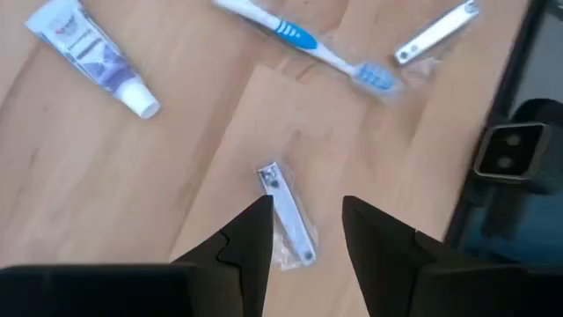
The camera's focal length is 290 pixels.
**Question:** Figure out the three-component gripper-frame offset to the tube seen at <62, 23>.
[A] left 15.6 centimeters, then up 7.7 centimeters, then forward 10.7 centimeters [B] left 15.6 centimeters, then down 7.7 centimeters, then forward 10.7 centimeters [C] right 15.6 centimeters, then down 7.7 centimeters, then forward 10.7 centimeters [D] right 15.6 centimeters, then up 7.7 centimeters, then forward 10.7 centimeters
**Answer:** [A] left 15.6 centimeters, then up 7.7 centimeters, then forward 10.7 centimeters

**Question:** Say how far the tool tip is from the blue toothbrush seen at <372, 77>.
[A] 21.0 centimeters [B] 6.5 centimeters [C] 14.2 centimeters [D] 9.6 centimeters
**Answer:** [C] 14.2 centimeters

